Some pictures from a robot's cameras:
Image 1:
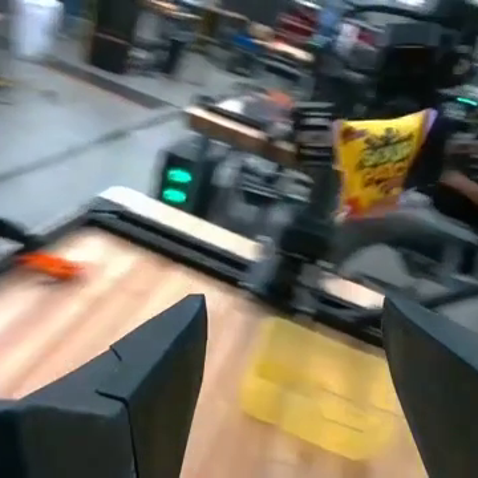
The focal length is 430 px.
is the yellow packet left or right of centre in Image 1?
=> right
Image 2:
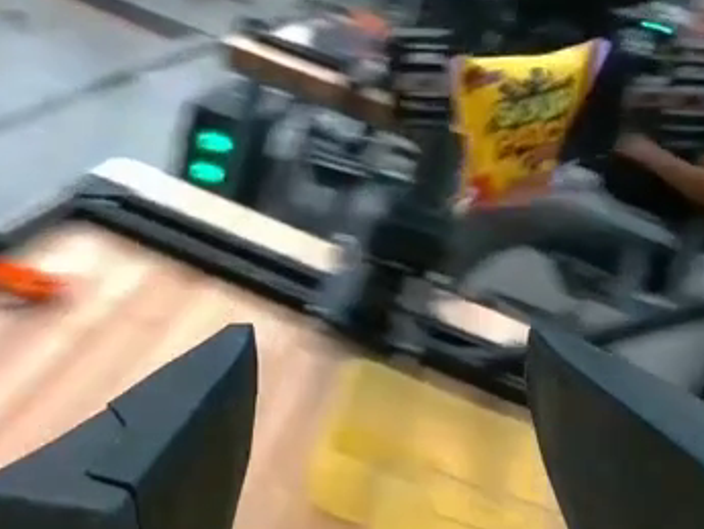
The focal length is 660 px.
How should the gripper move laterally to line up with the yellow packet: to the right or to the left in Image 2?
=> right
